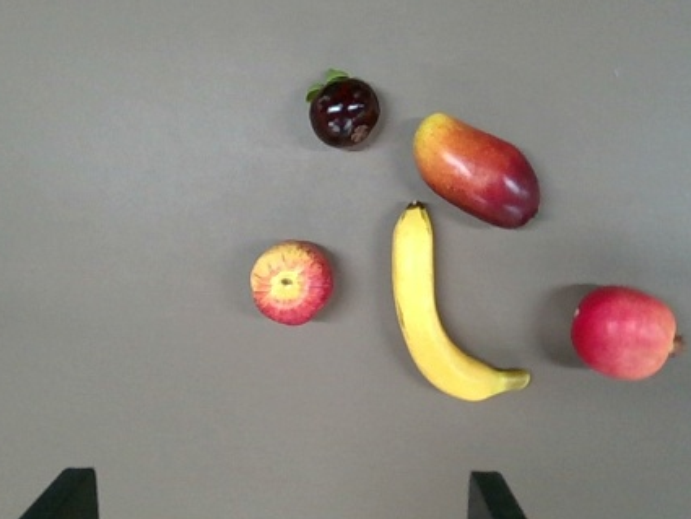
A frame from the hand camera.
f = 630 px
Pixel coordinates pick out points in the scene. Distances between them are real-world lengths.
point-to-point distance the spot at (321, 85)–the spot at (269, 313) = 8.0 inches.
the spot at (460, 230) distance from viewpoint = 22.8 inches.
depth of the spot at (269, 313) = 21.4 inches.
the spot at (321, 85) depth estimate = 21.8 inches.
the spot at (612, 121) → the spot at (121, 303) length = 19.2 inches.
the spot at (530, 394) camera range = 23.0 inches.
true distance the spot at (460, 230) to the spot at (530, 394) = 6.5 inches.
